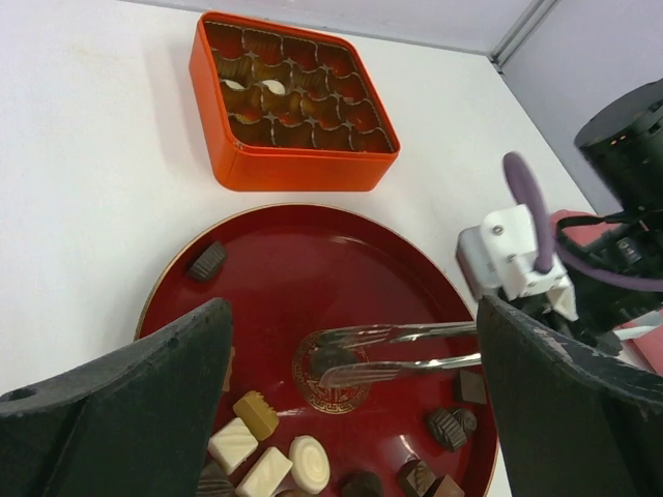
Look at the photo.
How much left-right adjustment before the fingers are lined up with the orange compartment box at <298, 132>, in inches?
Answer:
With respect to the gripper tips, the lateral displacement of the orange compartment box at <298, 132> is 2.2 in to the left.
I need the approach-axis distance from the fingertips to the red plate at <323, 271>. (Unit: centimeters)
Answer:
Measured along the approach axis, the fingertips are short of the red plate at <323, 271> by 16.6 cm.
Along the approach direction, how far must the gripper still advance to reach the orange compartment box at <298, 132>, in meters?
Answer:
The forward offset of the orange compartment box at <298, 132> from the gripper's fingertips along the gripper's axis is 0.288 m.
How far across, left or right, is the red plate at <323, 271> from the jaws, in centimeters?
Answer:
The sideways correction needed to align the end effector with the red plate at <323, 271> is 3.0 cm to the left.
